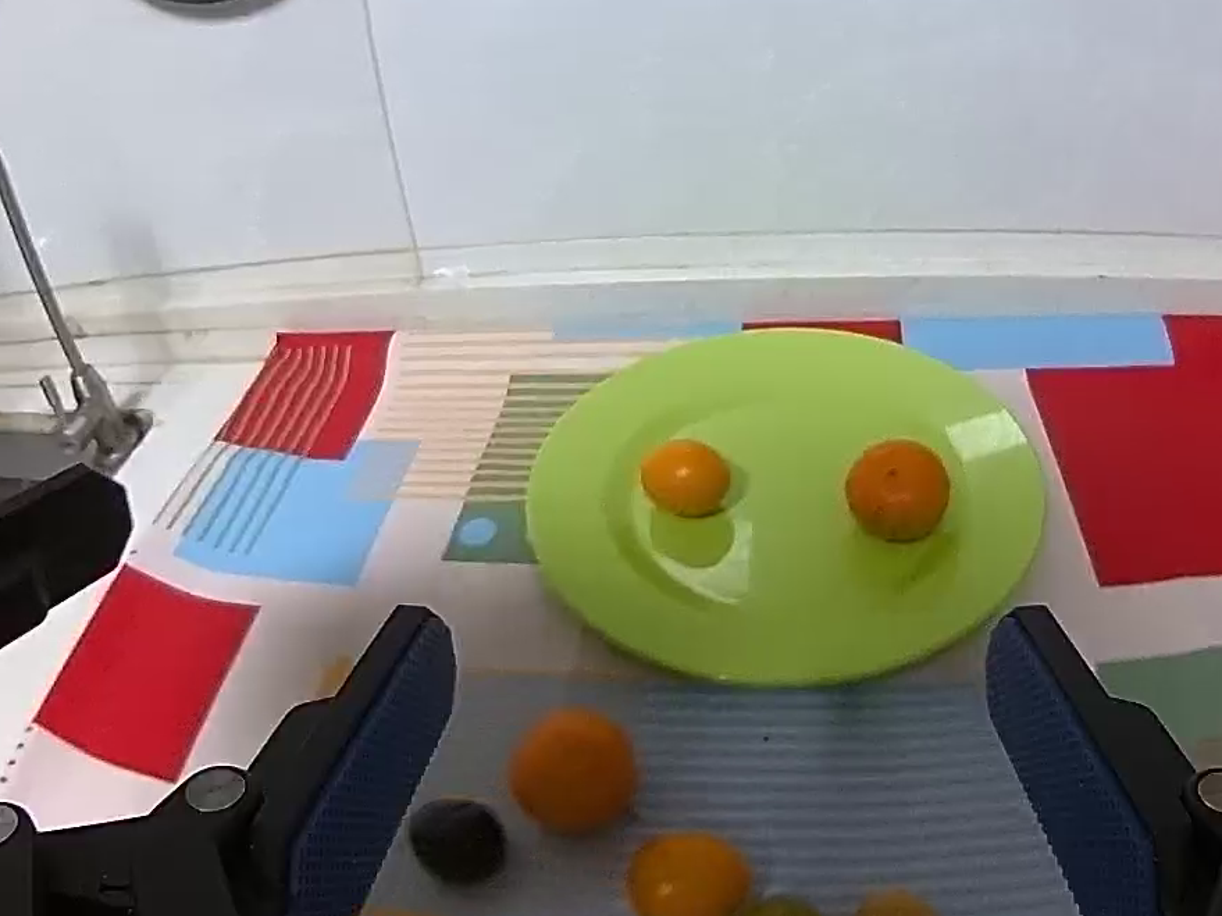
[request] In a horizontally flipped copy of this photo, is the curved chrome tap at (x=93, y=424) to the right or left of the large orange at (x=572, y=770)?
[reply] right
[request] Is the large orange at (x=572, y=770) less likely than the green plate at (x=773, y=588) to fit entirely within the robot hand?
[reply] no
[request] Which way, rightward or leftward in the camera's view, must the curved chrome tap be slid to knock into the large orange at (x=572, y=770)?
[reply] rightward
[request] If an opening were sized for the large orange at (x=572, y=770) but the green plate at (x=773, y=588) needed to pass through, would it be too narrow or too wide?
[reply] too narrow
